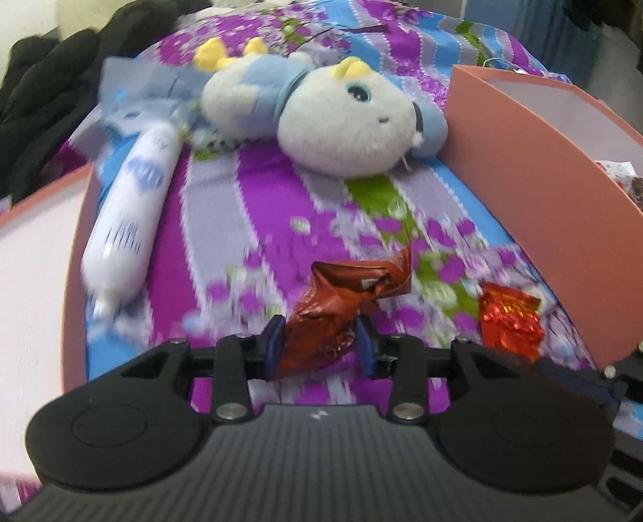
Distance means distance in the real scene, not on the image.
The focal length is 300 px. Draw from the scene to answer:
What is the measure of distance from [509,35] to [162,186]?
0.93m

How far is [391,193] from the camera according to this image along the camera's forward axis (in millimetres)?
281

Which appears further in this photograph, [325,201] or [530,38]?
[530,38]

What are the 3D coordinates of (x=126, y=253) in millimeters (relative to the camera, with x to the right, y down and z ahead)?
(-148, 1, 194)

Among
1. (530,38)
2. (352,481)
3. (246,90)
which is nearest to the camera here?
(352,481)

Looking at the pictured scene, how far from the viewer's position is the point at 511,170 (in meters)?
0.23

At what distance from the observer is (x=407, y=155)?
0.30 m

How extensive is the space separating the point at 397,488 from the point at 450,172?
0.33 meters

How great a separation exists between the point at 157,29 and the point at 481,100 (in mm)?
540

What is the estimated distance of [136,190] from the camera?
8.85 inches

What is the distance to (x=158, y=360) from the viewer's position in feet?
0.26

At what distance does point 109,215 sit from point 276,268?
0.15m

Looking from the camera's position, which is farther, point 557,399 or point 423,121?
point 423,121

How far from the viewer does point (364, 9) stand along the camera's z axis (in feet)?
1.50

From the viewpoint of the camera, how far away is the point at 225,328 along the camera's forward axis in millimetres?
198

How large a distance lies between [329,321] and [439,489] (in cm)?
11.4

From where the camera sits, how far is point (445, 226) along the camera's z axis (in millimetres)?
265

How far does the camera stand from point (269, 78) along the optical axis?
0.25 m

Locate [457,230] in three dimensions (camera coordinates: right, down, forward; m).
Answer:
(0.128, -0.020, 0.262)

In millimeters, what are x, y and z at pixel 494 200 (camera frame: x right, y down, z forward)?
(172, -51, 261)

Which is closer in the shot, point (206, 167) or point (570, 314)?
point (570, 314)

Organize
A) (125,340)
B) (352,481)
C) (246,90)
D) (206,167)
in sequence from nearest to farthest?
(352,481) → (125,340) → (246,90) → (206,167)

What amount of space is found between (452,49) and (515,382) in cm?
69.5
